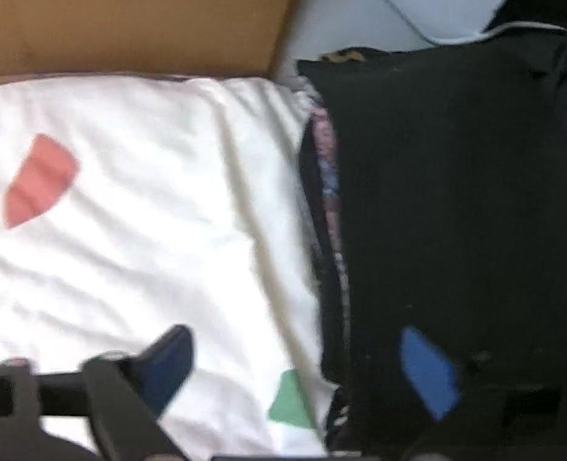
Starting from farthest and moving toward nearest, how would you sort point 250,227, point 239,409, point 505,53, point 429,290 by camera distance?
point 505,53 → point 250,227 → point 239,409 → point 429,290

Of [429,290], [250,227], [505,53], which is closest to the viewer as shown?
[429,290]

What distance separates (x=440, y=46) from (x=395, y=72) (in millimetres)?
98

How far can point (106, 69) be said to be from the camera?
34.9cm

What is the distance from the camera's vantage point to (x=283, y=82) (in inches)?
15.33

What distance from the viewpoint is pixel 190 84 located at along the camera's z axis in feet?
1.15

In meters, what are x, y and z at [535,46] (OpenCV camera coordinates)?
(0.272, -0.200, 0.395)

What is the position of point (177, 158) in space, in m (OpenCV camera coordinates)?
(-0.078, -0.053, 0.317)

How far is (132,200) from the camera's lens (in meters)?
0.30

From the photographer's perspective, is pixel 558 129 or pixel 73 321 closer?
pixel 73 321

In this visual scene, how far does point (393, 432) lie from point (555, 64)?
1.335 ft

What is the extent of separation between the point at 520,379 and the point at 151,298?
0.797 ft

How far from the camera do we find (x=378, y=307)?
0.22m

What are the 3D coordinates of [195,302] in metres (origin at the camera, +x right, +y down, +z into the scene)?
(-0.058, 0.047, 0.284)

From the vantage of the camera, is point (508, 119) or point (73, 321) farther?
point (508, 119)

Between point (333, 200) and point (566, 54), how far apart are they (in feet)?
1.21

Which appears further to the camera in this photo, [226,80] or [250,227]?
[226,80]

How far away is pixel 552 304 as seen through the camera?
0.868 feet

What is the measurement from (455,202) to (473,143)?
0.06 m

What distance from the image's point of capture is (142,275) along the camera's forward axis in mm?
285

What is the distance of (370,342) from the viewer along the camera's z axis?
8.49 inches

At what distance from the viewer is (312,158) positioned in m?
0.32

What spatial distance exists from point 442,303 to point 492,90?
0.638ft
